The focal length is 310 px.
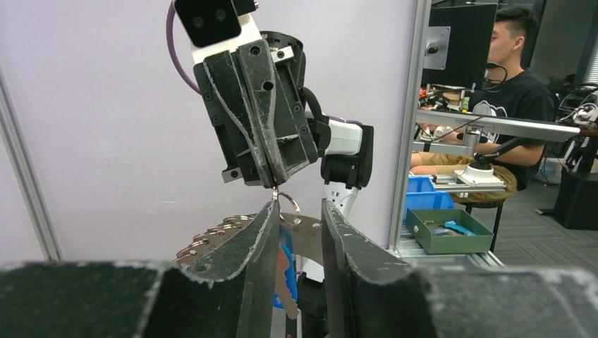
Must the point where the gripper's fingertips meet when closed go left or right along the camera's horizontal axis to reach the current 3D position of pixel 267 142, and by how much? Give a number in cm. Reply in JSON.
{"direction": "left", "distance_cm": 1.9}

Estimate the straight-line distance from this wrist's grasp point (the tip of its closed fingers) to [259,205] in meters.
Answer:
0.745

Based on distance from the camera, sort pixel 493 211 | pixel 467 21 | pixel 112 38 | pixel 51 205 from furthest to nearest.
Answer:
1. pixel 493 211
2. pixel 51 205
3. pixel 467 21
4. pixel 112 38

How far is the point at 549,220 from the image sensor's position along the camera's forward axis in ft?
8.876

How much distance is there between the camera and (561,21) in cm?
392.1

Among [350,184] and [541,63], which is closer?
[350,184]

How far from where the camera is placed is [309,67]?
753mm

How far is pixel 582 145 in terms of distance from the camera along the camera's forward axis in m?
3.328

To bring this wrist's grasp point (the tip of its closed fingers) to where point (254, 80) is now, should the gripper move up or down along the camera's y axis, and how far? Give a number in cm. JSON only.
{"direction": "up", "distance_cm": 8.2}

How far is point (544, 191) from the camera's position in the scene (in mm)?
3311

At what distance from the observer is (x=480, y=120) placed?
0.836 m

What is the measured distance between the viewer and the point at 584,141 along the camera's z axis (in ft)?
10.789

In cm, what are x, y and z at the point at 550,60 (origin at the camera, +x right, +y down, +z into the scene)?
(329.5, -146.8, 402.9)

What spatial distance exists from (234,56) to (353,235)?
179mm

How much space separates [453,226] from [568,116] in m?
2.516

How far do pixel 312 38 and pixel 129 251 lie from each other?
2.661ft

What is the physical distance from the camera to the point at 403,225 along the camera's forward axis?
41.01 inches

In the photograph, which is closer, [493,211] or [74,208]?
[74,208]

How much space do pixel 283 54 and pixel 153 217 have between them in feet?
2.623

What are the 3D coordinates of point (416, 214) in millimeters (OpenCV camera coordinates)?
(388, 154, 1048)

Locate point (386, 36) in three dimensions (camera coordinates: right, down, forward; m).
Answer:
(0.200, -0.322, 0.733)

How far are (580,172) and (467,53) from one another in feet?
8.979

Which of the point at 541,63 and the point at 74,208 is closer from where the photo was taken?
the point at 74,208

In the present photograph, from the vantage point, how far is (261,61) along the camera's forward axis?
0.220m

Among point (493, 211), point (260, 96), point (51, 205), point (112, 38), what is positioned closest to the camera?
point (260, 96)

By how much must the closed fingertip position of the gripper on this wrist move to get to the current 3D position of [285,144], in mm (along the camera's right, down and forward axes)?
(-12, -38, 84)

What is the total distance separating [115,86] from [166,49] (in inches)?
6.49
